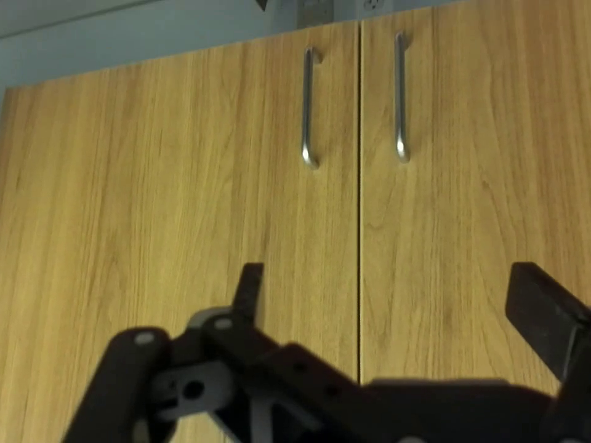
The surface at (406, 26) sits 39.1 cm from the camera.
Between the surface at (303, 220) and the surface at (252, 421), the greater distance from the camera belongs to the surface at (303, 220).
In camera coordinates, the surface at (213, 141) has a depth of 43.6 cm.
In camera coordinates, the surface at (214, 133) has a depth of 43.7 cm.
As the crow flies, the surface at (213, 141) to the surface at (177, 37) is 68.4 cm.
